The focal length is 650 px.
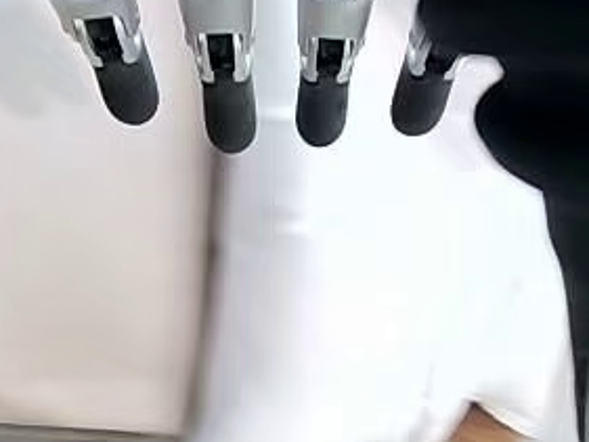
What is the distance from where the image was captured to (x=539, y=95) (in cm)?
6.8

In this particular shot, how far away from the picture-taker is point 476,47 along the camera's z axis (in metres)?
0.07

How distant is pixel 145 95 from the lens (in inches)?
6.40

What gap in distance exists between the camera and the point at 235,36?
154mm

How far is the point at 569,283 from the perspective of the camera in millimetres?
85

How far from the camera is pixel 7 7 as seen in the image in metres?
0.22

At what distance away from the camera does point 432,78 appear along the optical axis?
157 mm
